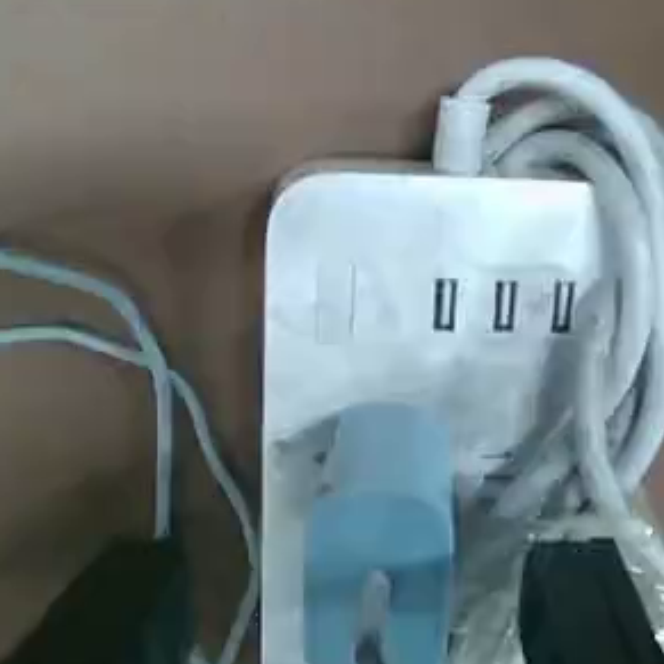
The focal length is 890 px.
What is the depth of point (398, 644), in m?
0.162
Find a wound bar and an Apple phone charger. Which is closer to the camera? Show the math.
Wound bar: pixel (608, 279), depth ≈ 19.6 cm
Apple phone charger: pixel (377, 519), depth ≈ 15.8 cm
Comparison: 15.8 < 19.6
Closer to the camera: Apple phone charger
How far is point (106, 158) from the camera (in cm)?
19.9
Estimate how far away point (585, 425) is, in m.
0.187
